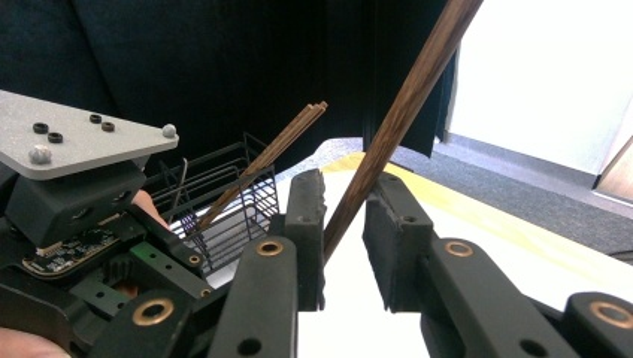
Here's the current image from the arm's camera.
Question: What distance is point (90,176) from the camera at? No need to be exact. Tell me briefly.
Answer: Close to 13cm.

Question: is point (502,202) behind point (138,94) depth-wise
Answer yes or no.
Answer: yes

Question: What's the range from the camera to point (545,179)? No need to be exact. Tell me briefly.
Answer: The camera is 157cm from point (545,179).

Question: Next, the distance between point (502,202) and point (545,179). No need to be exact. Tell me briefly.
Answer: Roughly 30cm.

Question: Depth estimate for point (120,191), please. No need to be exact. Tell me briefly.
Answer: I'd say 14cm.

